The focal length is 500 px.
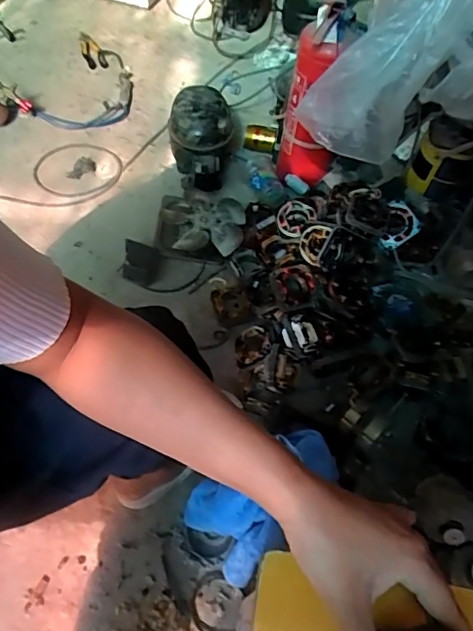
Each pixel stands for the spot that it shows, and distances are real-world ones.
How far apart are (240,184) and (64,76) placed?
68.1 cm

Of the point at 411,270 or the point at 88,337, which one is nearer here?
the point at 88,337

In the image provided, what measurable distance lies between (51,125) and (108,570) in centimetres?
103.6

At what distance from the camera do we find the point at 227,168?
1174 millimetres

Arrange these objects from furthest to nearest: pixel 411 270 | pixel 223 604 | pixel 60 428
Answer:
pixel 411 270
pixel 223 604
pixel 60 428

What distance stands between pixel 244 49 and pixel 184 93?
53.2 cm

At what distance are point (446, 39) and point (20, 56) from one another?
4.365ft

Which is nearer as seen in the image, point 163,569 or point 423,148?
point 163,569

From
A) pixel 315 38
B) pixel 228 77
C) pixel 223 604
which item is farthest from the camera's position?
pixel 228 77

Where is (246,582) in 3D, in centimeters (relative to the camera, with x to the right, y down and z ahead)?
(1.3, 36.4, 71.6)

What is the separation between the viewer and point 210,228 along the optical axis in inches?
40.80

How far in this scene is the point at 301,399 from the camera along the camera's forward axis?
36.34 inches

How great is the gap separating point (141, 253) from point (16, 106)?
0.57 m

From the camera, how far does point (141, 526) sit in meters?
0.82

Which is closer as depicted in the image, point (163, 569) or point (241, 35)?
point (163, 569)

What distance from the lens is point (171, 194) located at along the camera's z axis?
45.93 inches

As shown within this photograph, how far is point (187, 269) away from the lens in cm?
108.0

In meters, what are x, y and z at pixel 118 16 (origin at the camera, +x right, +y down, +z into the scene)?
(-0.365, -0.928, 1.492)

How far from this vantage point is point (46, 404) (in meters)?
0.43

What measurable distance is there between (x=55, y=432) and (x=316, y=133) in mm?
469

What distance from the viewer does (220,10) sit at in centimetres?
147.3

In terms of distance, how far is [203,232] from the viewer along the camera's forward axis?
40.35 inches

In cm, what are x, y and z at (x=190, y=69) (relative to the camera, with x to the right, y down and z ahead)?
(-13.1, -70.1, 138.6)
